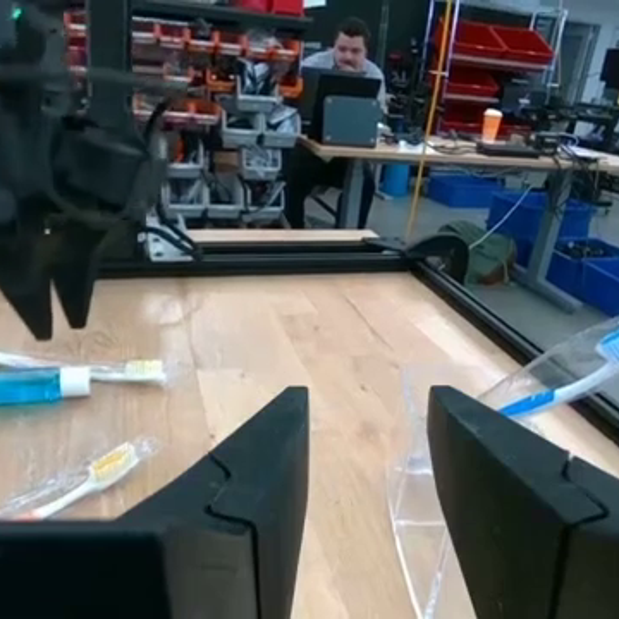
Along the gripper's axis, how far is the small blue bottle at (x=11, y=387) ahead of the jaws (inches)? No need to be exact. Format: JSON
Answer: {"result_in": 10}
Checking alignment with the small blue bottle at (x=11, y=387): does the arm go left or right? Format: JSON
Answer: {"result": "left"}
